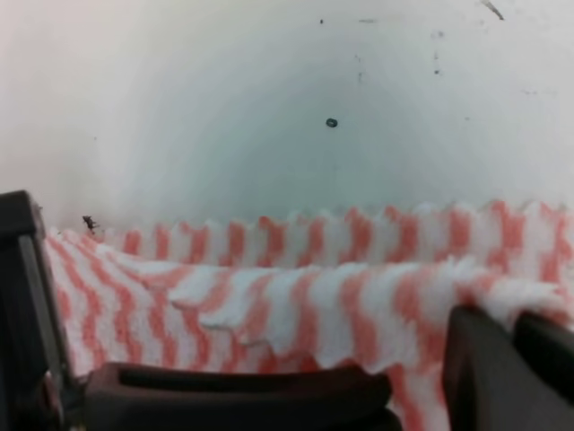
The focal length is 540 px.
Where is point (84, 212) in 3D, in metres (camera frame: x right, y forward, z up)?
(-0.072, 0.207, 0.007)

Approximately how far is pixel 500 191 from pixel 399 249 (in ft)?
0.117

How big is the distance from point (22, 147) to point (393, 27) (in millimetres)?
148

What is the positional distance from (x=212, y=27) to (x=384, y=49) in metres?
0.062

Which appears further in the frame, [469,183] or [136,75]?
[136,75]

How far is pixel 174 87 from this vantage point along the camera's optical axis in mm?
198

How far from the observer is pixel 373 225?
0.155 m

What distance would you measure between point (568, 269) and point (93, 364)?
138 millimetres

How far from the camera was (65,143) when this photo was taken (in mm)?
212

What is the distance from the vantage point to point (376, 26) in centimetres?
17.4

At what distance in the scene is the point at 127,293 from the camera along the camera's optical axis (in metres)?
0.169

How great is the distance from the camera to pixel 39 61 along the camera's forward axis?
8.54 inches

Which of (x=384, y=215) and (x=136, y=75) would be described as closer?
(x=384, y=215)

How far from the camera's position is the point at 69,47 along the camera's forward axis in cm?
21.3

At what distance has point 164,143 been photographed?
198 mm

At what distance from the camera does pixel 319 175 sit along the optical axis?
177 mm

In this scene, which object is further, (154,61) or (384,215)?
(154,61)

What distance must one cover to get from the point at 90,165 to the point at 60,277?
5.0 centimetres

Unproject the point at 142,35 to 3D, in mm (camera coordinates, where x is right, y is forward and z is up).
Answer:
(-50, 202, 72)

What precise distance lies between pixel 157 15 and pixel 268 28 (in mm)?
44

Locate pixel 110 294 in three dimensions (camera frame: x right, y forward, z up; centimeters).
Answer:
(-5.2, 17.1, -2.0)
